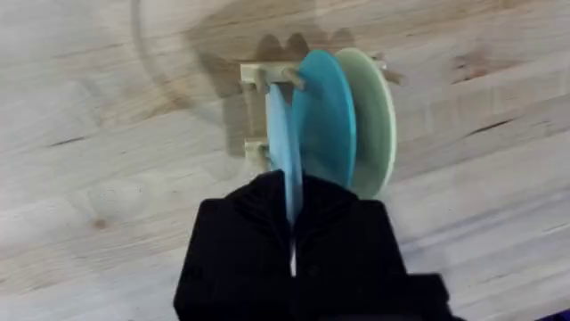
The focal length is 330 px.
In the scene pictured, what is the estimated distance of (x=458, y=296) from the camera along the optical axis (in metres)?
0.44

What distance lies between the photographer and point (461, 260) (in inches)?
16.37

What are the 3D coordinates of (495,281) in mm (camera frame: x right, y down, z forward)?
(282, 171, 443)

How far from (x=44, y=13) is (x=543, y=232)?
579 mm

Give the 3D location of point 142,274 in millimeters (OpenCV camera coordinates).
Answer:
(-153, 124, 341)

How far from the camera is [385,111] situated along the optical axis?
19.4 centimetres

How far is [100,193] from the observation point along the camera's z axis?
11.79 inches

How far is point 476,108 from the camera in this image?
1.089 feet

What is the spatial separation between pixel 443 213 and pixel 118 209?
0.35m

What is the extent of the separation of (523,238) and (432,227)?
13.9cm

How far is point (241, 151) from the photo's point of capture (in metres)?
0.31

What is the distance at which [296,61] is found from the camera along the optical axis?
279mm

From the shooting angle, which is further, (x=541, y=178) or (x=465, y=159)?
(x=541, y=178)

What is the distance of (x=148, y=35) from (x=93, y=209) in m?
0.17

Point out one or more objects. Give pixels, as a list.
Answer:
- pale blue plate (278, 147)

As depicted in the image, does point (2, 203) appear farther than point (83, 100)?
Yes

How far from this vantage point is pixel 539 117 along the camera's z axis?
0.35 metres

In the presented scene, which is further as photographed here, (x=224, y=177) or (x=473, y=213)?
(x=473, y=213)
